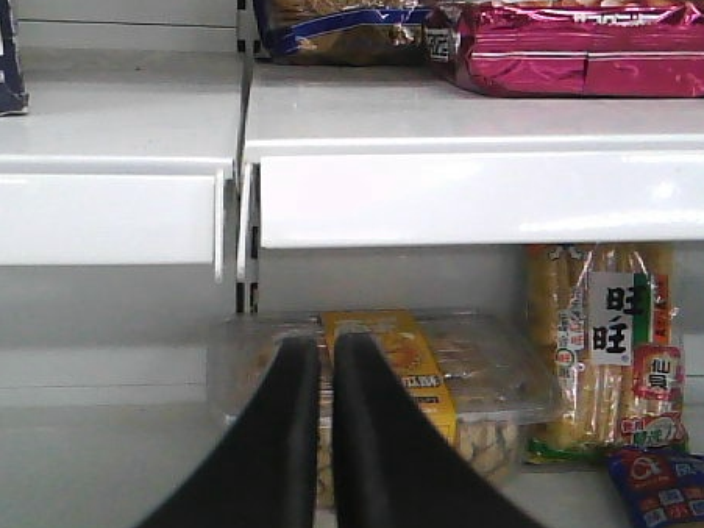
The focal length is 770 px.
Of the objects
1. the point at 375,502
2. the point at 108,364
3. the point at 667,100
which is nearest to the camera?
the point at 375,502

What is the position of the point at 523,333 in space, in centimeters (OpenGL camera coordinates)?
(13.6, -5.5, -62.8)

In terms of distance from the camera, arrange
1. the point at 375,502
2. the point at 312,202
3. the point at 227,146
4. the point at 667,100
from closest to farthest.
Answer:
the point at 375,502 → the point at 312,202 → the point at 227,146 → the point at 667,100

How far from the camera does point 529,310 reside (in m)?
0.619

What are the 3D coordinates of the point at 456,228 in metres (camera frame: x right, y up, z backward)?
(0.032, 0.011, -0.237)

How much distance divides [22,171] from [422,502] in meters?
0.198

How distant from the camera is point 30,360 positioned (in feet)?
2.043

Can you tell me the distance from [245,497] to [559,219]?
0.606 ft

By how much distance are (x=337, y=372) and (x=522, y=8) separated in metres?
0.260

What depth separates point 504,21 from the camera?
1.046 feet

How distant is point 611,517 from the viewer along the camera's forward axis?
553 millimetres

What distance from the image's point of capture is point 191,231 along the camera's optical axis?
23.8 centimetres

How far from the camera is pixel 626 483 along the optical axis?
21.81 inches

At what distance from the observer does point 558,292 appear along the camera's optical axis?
59.3 centimetres

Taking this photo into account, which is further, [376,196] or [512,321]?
[512,321]

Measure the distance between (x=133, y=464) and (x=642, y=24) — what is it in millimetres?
456

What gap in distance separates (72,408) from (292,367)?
58.7 cm

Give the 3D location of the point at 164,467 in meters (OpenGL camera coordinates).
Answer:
(-0.138, -0.150, -0.580)

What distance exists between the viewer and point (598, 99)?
0.340m

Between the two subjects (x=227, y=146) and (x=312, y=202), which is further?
(x=227, y=146)

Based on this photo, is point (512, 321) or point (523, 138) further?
point (512, 321)

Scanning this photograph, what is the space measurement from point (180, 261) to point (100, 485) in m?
0.375

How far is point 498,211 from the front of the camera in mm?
238
